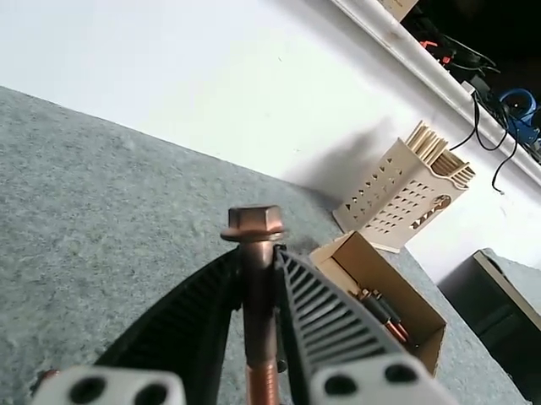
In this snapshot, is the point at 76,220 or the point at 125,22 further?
the point at 125,22

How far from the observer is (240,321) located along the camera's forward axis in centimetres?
31.8

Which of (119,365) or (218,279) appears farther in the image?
(218,279)

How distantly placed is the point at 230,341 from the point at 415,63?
42.3 cm

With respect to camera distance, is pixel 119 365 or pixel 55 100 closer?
pixel 119 365

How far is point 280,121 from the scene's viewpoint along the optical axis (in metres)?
0.520

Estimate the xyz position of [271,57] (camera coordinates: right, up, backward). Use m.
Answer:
(0.001, 0.170, -0.449)

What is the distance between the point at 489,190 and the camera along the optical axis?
2.826ft

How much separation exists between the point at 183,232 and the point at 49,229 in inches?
4.56

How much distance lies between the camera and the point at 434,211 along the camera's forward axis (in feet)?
1.987

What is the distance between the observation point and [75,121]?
0.389 meters

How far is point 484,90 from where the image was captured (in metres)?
0.699

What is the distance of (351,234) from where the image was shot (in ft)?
1.614

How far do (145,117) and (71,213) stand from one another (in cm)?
17.8

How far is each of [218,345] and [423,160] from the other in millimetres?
542

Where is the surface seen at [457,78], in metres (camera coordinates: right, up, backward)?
(0.289, 0.192, -0.593)

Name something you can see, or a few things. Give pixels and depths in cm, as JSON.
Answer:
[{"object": "copper bolt", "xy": [254, 221], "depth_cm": 10.7}]

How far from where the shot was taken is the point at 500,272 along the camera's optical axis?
1126mm
